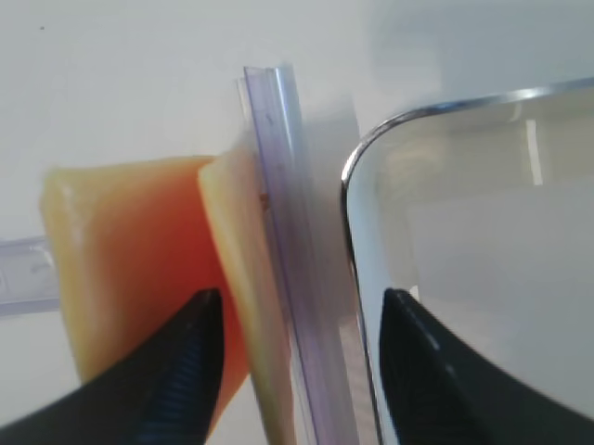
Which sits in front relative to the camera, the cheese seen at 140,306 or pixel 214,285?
cheese seen at 140,306
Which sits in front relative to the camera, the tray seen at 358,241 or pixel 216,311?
pixel 216,311
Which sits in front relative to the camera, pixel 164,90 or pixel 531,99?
pixel 531,99
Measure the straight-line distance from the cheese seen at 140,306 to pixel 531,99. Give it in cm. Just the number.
13.7
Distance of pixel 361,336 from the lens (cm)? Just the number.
18.5
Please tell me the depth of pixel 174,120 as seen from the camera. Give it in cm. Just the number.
18.3
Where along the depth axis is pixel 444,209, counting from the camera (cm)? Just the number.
16.8
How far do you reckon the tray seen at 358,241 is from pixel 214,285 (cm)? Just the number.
6.2
